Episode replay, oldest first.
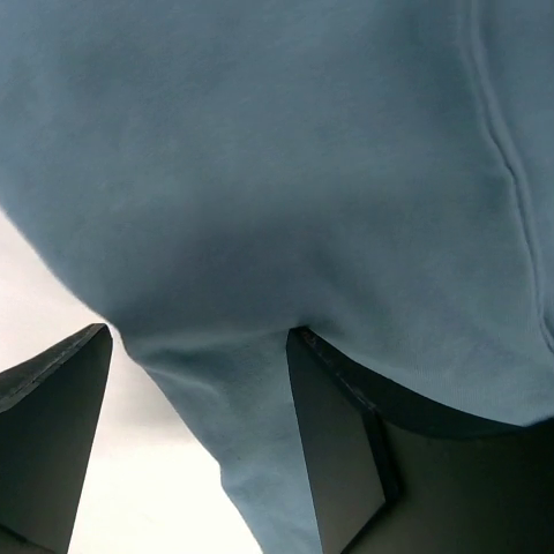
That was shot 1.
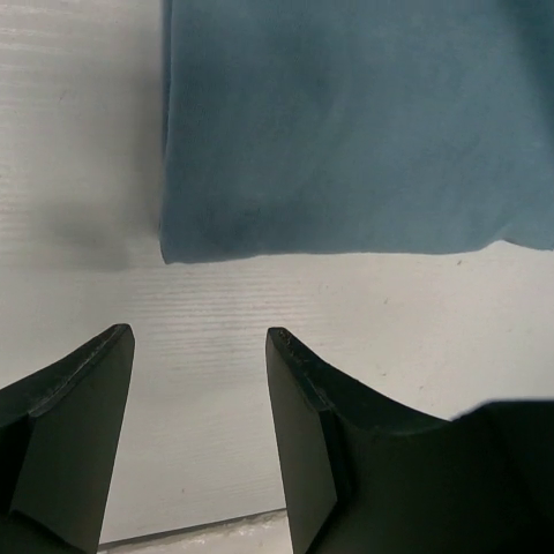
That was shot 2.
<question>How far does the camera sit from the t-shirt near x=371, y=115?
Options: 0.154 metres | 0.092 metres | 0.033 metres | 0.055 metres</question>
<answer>0.154 metres</answer>
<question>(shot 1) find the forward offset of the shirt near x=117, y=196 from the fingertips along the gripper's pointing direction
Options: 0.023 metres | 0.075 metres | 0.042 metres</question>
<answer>0.023 metres</answer>
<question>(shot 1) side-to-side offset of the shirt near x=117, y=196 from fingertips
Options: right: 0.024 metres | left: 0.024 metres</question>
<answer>left: 0.024 metres</answer>
